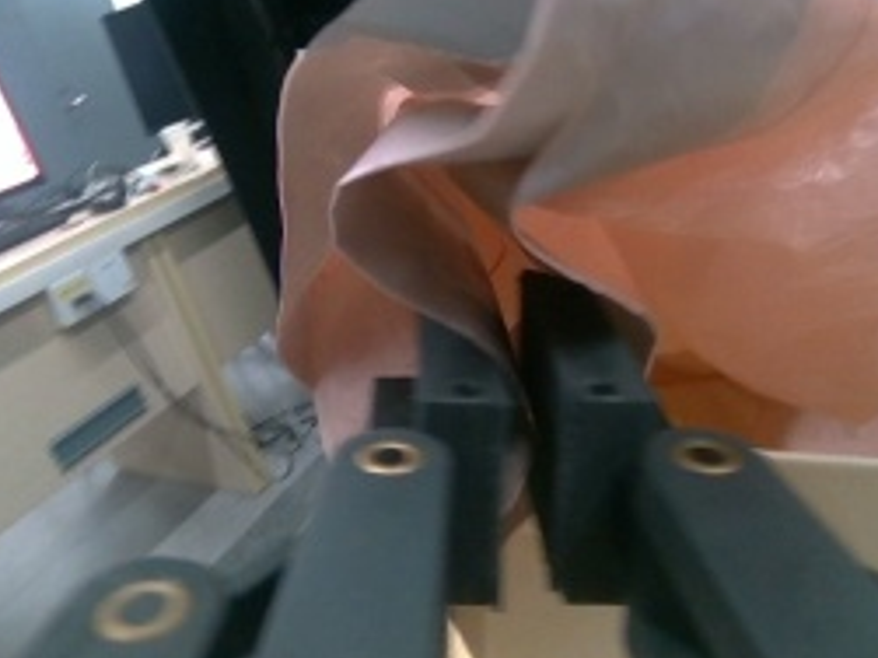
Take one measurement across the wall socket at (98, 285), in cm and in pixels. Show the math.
Real size ~ 15.8 cm
Opposite edges: (54, 309), (128, 269)
Apparent size = sqrt((128 - 54)**2 + (309 - 269)**2) = 84 px
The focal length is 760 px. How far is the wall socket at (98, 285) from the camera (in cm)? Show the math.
Distance = focal length * real size / apparent size = 760 * 15.8 / 84 = 143.0 cm
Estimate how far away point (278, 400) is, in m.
2.159
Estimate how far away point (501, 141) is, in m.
0.082
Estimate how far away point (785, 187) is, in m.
0.092
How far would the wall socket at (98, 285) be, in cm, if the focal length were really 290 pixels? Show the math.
Distance = focal length * real size / apparent size = 290 * 15.8 / 84 = 54.5 cm
